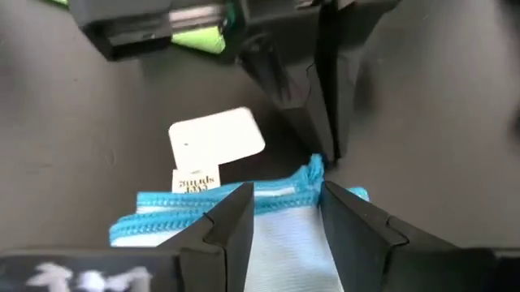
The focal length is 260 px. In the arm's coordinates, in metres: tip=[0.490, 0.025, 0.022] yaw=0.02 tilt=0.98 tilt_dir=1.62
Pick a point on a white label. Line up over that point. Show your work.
White label: pixel (216, 139)
Going straight down, the gripper lands at: (285, 210)
Offset right in the image ≈ -0.039 m
Offset up in the image ≈ 0.048 m
Image right, in the arm's axes = (cos(yaw), sin(yaw)) = (cos(0.02), sin(0.02)) = (1.000, 0.020)
Image up, in the arm's axes = (-sin(yaw), cos(yaw)) = (-0.020, 1.000)
Move = offset right × image right + offset up × image up = -0.039 × (1.000, 0.020) + 0.048 × (-0.020, 1.000) = (-0.040, 0.047) m
New position = tip + move = (0.490, 0.025) + (-0.040, 0.047) = (0.450, 0.072) m
Length of the move = √((-0.040)² + 0.047²) = 0.062 m
Lined up to begin with (within 0.02 m)? 0.062 ≥ 0.02, so no
